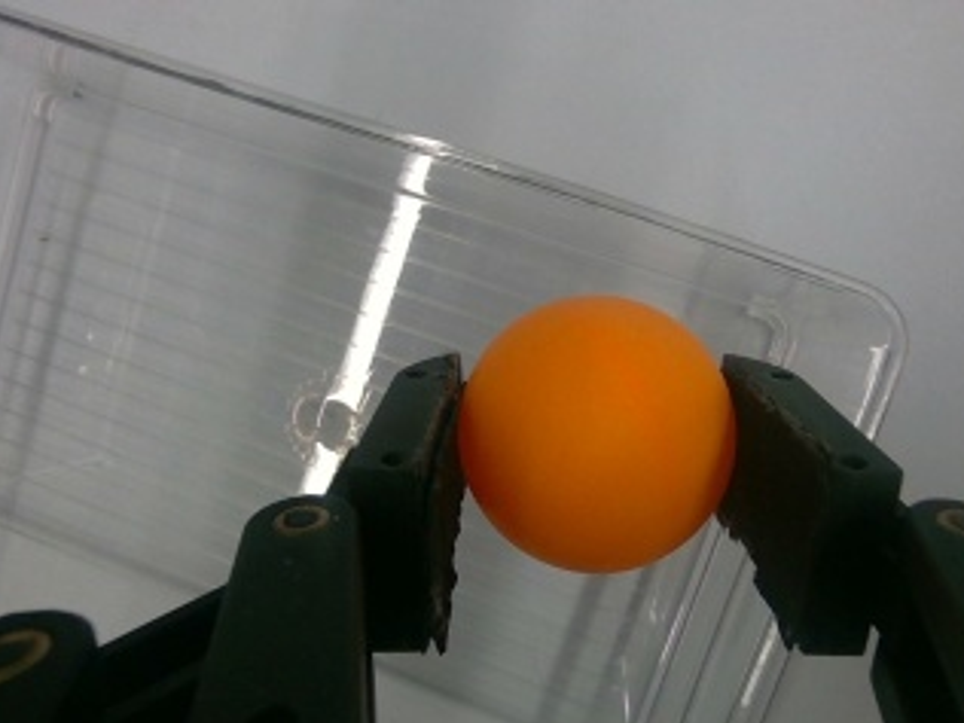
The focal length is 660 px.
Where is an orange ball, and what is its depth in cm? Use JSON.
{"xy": [593, 419], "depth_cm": 7.5}
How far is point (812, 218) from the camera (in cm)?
19.4
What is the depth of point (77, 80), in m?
0.225
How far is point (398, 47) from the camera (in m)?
0.208
